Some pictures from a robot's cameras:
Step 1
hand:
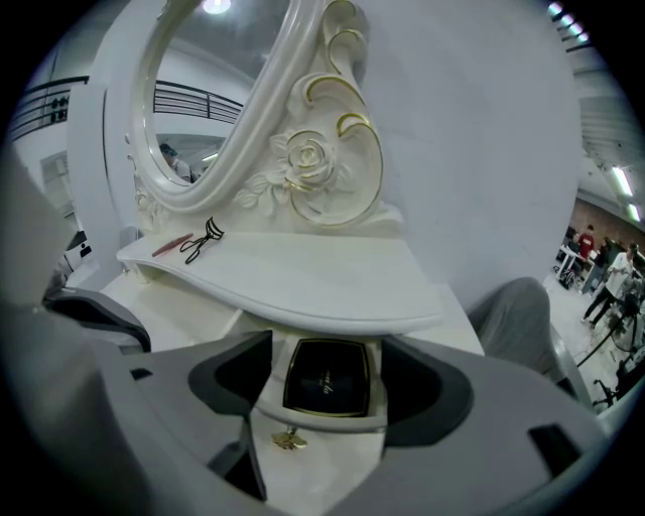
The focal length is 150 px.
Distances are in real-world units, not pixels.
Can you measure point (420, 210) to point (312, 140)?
roughly 6.6 in
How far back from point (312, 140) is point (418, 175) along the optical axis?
roughly 1.2 in
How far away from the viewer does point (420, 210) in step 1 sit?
roughly 7.4 in
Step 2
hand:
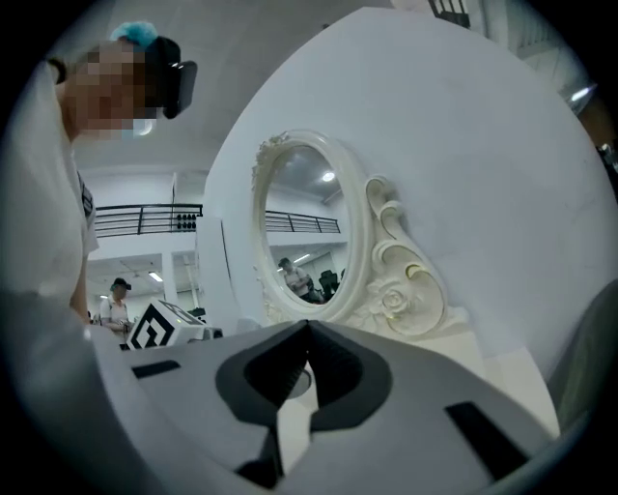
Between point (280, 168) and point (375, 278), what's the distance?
roughly 20.7 in
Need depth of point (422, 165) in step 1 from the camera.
roughly 6.3 in
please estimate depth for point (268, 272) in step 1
roughly 5.6 in
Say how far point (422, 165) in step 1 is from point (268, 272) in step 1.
roughly 9.0 in
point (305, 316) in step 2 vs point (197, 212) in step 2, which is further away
point (197, 212) in step 2
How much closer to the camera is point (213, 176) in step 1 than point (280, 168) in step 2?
13.9 in
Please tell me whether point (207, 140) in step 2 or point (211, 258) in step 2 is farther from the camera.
point (207, 140) in step 2
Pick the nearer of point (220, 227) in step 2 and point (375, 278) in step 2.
point (375, 278) in step 2
